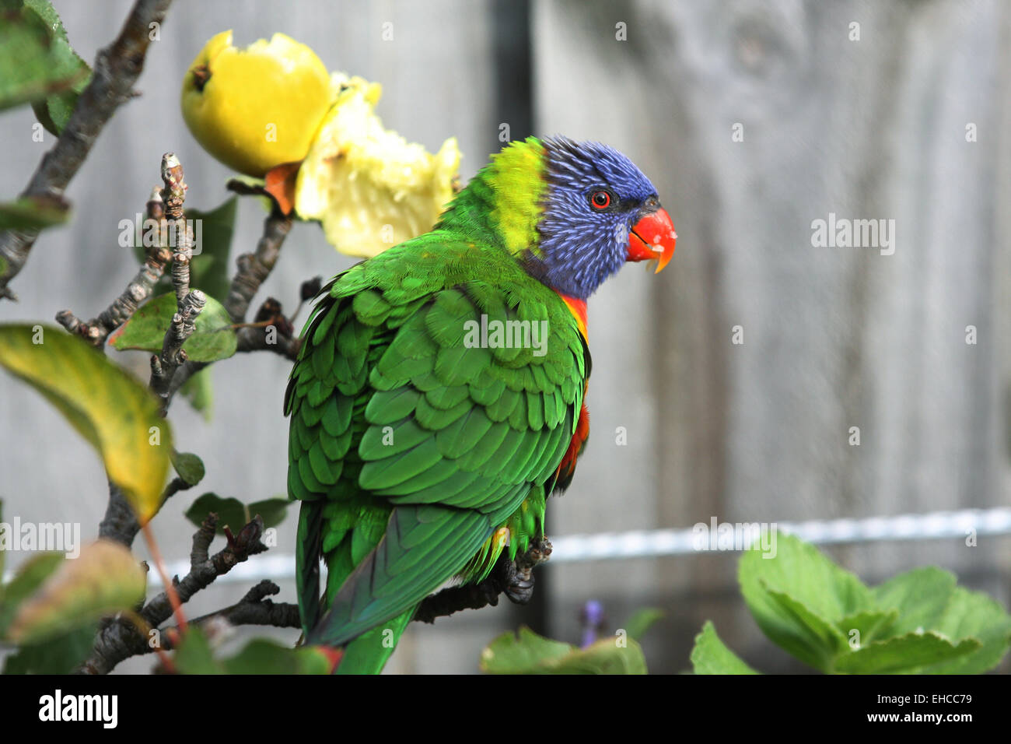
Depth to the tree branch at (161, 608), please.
around 354 mm
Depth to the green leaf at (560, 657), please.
around 315 mm
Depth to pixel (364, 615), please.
around 343 mm
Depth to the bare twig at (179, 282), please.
around 337 mm
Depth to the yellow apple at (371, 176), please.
around 430 mm
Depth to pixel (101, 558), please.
around 251 mm
